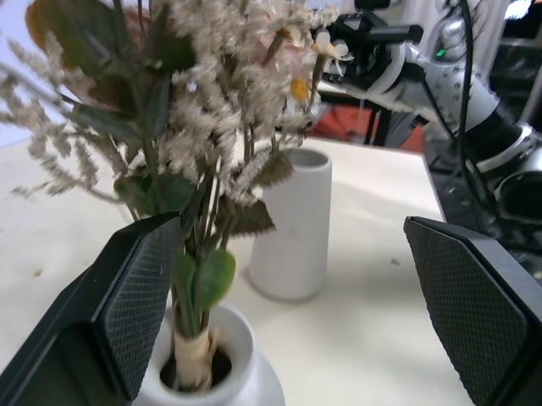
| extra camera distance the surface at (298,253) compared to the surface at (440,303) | 9 inches |
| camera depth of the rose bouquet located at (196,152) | 4 inches |
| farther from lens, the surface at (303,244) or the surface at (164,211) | the surface at (303,244) |
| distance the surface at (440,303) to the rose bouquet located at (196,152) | 3 inches |
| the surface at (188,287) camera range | 5 inches |
